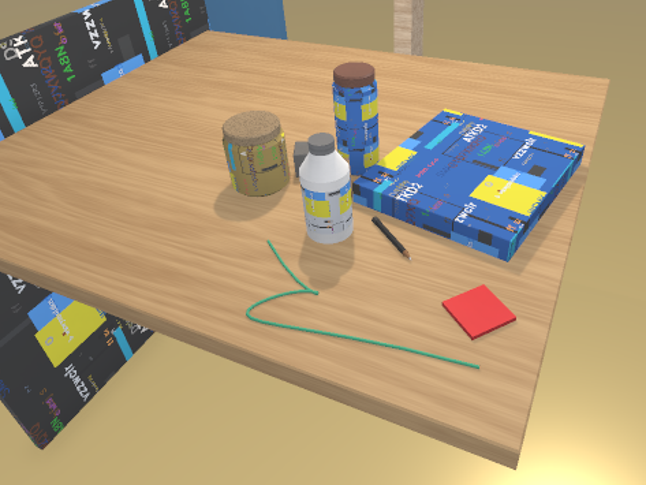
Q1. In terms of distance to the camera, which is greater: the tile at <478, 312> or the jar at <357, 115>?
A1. jar

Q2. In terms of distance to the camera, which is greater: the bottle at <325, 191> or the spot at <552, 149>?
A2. spot at <552, 149>

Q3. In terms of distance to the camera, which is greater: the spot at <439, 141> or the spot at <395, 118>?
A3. spot at <395, 118>

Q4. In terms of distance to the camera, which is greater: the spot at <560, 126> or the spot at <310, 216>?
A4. spot at <560, 126>

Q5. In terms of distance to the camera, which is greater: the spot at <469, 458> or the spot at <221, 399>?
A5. spot at <221, 399>

